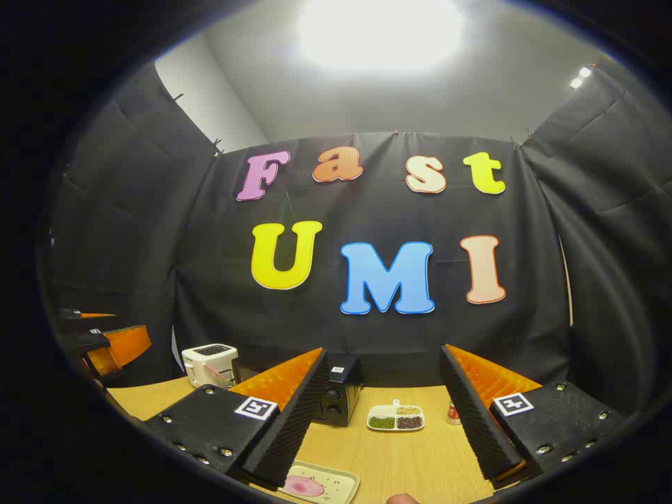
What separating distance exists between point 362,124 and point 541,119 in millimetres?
2360

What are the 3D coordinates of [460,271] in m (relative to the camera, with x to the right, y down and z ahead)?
(0.460, 0.085, 0.741)

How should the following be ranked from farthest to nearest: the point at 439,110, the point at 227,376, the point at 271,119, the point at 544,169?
the point at 271,119, the point at 439,110, the point at 544,169, the point at 227,376

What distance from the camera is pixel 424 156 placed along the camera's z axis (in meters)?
0.97

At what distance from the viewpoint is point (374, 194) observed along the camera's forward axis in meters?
0.93

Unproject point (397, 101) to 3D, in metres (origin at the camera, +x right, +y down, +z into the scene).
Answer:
(0.582, -1.942, 1.925)

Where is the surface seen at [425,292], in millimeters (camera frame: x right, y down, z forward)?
(317, 166, 747)

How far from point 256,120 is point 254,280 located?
8.482 ft

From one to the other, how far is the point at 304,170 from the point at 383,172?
39.9 centimetres

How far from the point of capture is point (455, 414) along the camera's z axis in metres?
0.35

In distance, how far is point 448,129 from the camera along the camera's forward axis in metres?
2.13

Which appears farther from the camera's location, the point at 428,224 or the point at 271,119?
the point at 271,119

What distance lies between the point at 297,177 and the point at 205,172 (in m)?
0.67

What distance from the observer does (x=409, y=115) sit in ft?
6.85

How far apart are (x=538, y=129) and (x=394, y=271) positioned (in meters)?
1.23

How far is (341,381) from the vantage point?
458mm

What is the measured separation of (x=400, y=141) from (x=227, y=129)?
6.920 ft

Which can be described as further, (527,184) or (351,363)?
(527,184)

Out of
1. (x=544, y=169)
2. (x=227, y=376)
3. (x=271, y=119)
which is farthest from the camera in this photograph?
(x=271, y=119)

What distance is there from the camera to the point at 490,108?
1.59 m

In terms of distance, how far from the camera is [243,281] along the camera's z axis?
0.92 m

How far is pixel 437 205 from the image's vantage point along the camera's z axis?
85.5cm

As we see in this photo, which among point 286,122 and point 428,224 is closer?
point 428,224
